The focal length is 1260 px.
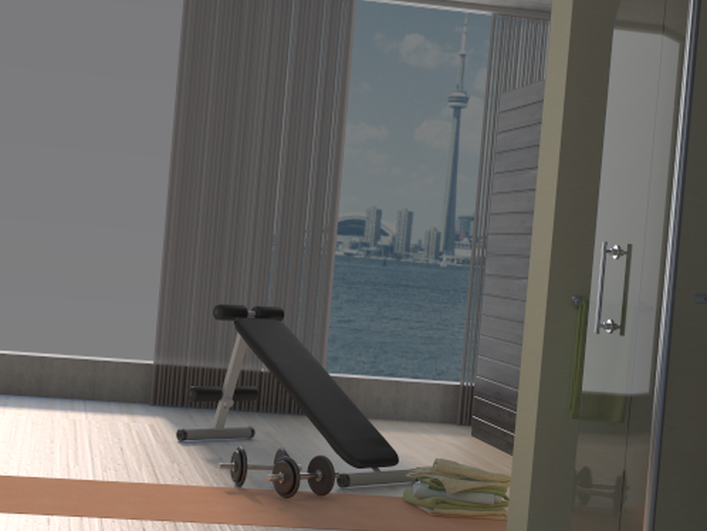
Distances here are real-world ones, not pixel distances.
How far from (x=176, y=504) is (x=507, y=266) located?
3.18m

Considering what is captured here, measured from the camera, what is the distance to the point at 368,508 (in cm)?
529

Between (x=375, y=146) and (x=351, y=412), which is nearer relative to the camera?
(x=351, y=412)

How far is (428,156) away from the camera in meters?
38.1

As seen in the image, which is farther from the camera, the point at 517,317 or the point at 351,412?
the point at 517,317

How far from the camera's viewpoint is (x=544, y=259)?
4.65m

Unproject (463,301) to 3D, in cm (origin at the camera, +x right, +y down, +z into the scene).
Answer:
(324, 108, 3769)

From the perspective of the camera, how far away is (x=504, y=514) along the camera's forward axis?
5.33 metres

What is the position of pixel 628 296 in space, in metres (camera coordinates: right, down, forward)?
(0.86, 0.10, 4.03)

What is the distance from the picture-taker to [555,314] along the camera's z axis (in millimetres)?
4608

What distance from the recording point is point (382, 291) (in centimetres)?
3842

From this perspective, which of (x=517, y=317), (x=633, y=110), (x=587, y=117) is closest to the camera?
(x=633, y=110)

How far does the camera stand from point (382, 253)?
126 ft

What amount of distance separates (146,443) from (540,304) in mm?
2614

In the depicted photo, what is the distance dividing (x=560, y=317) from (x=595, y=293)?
14.4 inches

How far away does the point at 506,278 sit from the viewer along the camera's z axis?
757 centimetres

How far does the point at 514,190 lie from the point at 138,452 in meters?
2.80

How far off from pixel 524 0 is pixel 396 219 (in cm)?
3021

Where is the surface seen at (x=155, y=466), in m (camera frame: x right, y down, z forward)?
(-0.92, 0.94, 5.81)

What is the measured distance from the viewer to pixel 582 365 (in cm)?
457

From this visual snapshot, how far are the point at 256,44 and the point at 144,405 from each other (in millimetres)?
2412

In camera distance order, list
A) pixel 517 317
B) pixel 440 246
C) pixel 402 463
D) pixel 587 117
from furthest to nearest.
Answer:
pixel 440 246 → pixel 517 317 → pixel 402 463 → pixel 587 117
